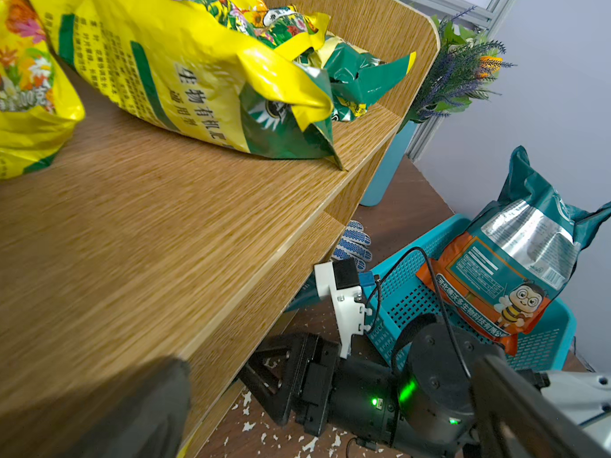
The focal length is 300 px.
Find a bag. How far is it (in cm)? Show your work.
Position in the image: (506, 266)
Edges: (464, 319), (557, 192)
Span in the image = sqrt((557 - 464)^2 + (319 - 192)^2) = 157 px
Real span: about 23.4 cm
Distance = focal length * real span / span in the image = 300 * 23.4 / 157 = 44.7 cm
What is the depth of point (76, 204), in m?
0.109
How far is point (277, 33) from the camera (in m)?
0.174
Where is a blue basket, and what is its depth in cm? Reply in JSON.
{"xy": [408, 299], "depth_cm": 54.8}
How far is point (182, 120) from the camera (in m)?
0.118
